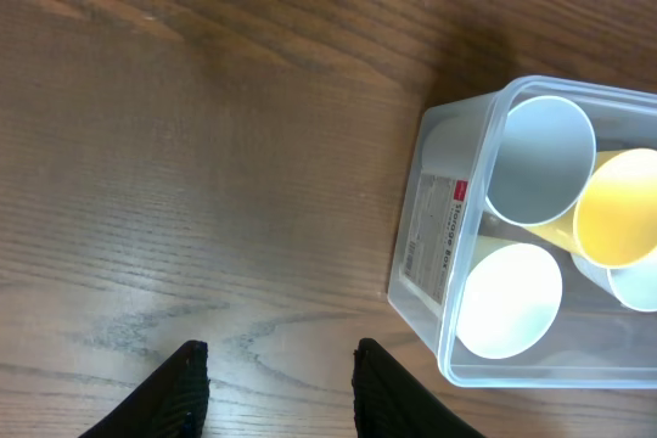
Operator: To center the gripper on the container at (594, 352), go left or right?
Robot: right
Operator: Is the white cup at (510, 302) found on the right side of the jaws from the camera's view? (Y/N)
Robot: Y
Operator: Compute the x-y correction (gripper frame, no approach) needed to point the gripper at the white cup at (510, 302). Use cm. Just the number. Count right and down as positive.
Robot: (15.1, 8.4)
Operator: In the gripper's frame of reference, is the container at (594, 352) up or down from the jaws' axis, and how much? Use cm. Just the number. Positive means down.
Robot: 21.9
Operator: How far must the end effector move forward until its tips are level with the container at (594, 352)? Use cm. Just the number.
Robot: 22.3
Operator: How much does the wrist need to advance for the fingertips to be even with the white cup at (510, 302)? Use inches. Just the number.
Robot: 5.1
